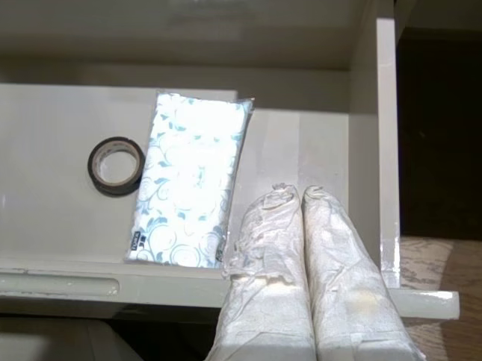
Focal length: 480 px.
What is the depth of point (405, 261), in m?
0.905
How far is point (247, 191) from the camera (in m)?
0.545
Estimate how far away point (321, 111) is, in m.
0.569
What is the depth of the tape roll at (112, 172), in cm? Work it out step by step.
Real size ~ 7.0 cm
Edges: (108, 195), (121, 137)
Apparent size = sqrt((121 - 108)**2 + (195 - 137)**2) = 59 px
Depth = focal length * real size / apparent size = 480 * 7.0 / 59 = 56.9 cm
